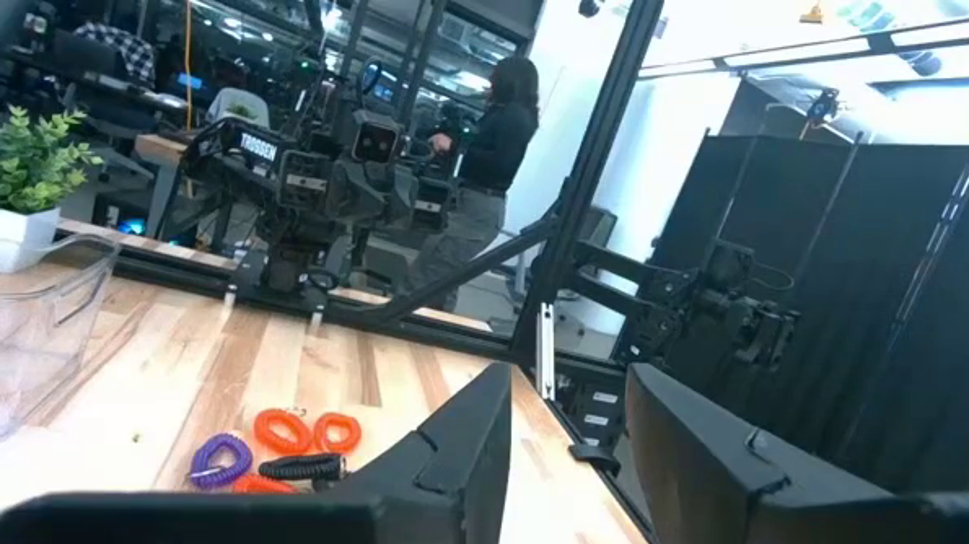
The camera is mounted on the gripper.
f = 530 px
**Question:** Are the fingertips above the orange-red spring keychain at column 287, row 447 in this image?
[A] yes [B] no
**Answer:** A

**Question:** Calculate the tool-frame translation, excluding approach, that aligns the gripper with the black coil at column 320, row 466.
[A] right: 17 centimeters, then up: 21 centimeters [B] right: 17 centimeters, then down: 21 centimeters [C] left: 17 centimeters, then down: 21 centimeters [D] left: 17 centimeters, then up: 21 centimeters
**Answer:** C

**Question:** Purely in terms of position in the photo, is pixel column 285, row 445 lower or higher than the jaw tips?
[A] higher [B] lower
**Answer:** B

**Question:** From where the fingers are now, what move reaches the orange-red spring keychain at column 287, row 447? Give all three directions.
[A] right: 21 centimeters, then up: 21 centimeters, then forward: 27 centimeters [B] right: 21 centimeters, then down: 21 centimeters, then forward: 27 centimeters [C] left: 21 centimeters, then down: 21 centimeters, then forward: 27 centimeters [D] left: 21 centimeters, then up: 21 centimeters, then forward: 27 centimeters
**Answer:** C

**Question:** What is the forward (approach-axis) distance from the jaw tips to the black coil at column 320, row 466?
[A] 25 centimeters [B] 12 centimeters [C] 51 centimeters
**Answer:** A

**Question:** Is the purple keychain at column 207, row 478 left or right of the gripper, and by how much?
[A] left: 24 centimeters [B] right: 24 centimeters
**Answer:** A

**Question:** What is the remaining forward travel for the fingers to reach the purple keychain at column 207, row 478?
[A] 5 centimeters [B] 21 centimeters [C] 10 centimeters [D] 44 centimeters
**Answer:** B

